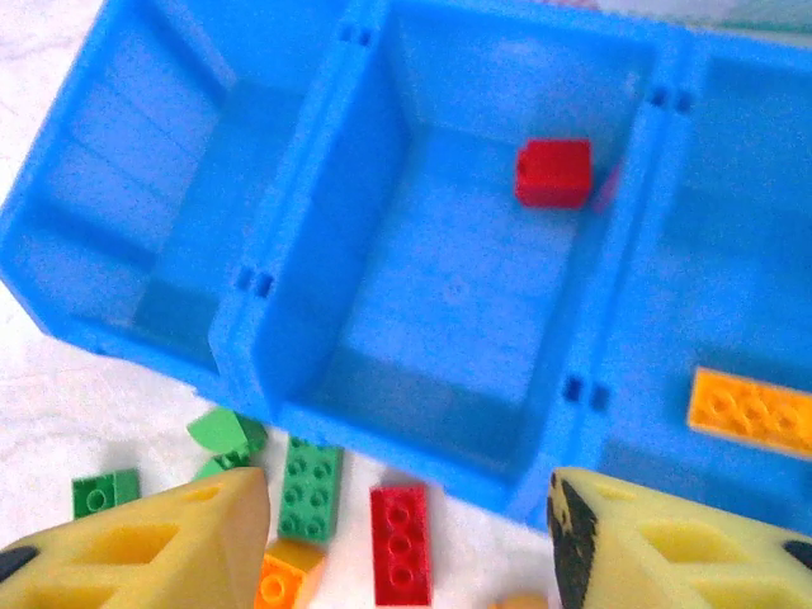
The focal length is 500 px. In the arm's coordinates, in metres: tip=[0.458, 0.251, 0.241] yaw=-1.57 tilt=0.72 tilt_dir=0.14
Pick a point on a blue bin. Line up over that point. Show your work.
Blue bin: pixel (311, 254)
Spot straight below the gripper: (448, 455)
Offset right in the image ≈ -0.064 m
Offset up in the image ≈ 0.100 m
Image right, in the arm's axes = (cos(yaw), sin(yaw)) = (cos(-1.57), sin(-1.57)) = (0.001, -1.000)
Image up, in the arm's axes = (-sin(yaw), cos(yaw)) = (1.000, 0.001)
Move = offset right × image right + offset up × image up = -0.064 × (0.001, -1.000) + 0.100 × (1.000, 0.001) = (0.100, 0.064) m
New position = tip + move = (0.458, 0.251) + (0.100, 0.064) = (0.558, 0.315) m
Distance to move = √(0.100² + 0.064²) = 0.119 m
Already lined up (within 0.02 m)? 0.119 ≥ 0.02, so no
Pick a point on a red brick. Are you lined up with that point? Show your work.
Red brick: pixel (553, 173)
Spot straight below the gripper: (448, 455)
Offset right in the image ≈ 0.068 m
Offset up in the image ≈ 0.162 m
Image right, in the arm's axes = (cos(yaw), sin(yaw)) = (cos(-1.57), sin(-1.57)) = (0.001, -1.000)
Image up, in the arm's axes = (-sin(yaw), cos(yaw)) = (1.000, 0.001)
Move = offset right × image right + offset up × image up = 0.068 × (0.001, -1.000) + 0.162 × (1.000, 0.001) = (0.162, -0.068) m
New position = tip + move = (0.458, 0.251) + (0.162, -0.068) = (0.620, 0.183) m
Distance to move = √(0.162² + (-0.068)²) = 0.176 m
Lined up (within 0.02 m)? 0.176 ≥ 0.02, so no
